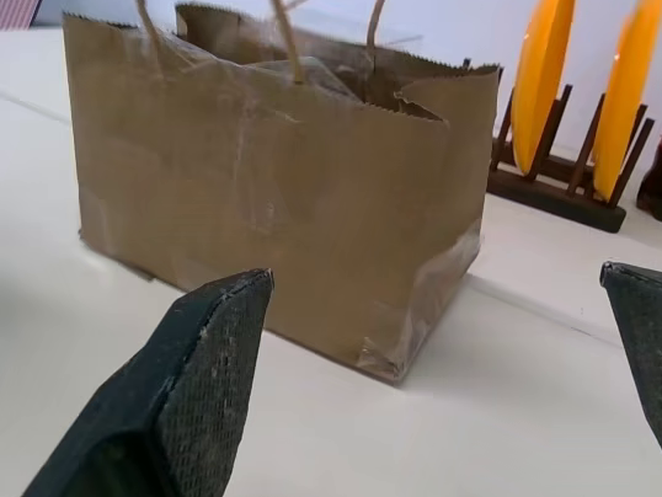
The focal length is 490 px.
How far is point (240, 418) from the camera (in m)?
0.082
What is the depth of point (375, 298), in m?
0.207
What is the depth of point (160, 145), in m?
0.219
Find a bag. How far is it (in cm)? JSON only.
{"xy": [223, 165], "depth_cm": 21.0}
